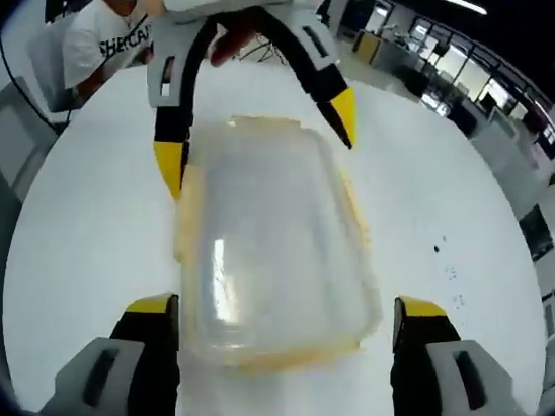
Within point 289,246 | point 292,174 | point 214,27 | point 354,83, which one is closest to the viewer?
point 214,27

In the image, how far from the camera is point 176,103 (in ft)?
0.374

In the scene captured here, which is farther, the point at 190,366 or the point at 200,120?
the point at 200,120

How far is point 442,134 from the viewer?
1.552 feet

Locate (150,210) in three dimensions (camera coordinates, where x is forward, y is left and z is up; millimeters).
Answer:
(183, 123, -2)

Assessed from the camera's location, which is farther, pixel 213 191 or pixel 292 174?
pixel 292 174

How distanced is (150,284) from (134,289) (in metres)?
0.017

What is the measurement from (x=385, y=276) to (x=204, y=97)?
14.32 inches

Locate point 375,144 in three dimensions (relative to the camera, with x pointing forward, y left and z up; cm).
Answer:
(32.6, -16.5, 10.8)

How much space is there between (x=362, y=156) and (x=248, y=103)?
0.196 meters

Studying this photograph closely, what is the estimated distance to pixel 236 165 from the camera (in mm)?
228

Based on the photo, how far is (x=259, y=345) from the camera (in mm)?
131

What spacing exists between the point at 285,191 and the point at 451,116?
14.596 feet

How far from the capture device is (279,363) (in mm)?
125

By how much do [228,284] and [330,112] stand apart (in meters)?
0.149

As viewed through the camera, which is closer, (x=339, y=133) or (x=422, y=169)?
(x=339, y=133)

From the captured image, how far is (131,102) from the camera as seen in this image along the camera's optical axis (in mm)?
278

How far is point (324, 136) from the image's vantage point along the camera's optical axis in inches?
11.81

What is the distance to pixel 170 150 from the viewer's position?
4.91 inches

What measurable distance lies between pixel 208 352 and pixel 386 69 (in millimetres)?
5080

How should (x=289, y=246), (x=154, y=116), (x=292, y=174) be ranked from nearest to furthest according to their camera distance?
(x=289, y=246) < (x=292, y=174) < (x=154, y=116)

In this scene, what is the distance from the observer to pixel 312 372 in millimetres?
132

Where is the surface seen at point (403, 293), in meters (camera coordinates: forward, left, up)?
(0.185, -0.132, -0.090)
